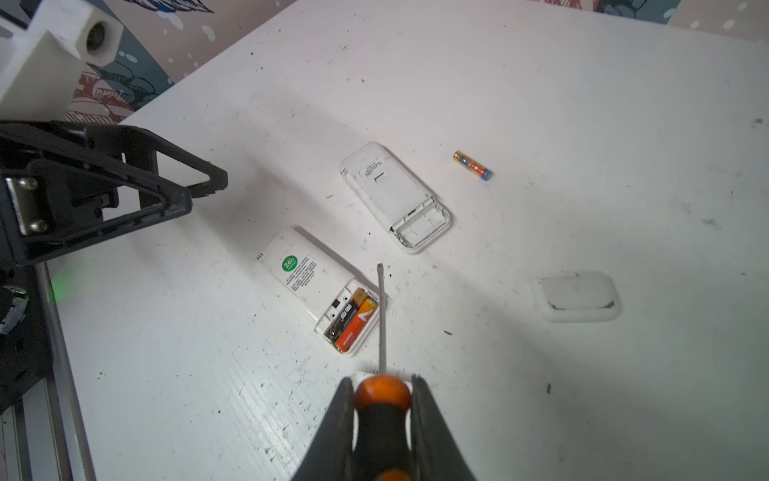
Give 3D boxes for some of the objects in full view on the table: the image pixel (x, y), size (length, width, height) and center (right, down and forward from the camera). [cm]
- white plastic battery cover: [409, 213]; [12.4, 5.5, 1.7]; [0.7, -4.3, 27.2] cm

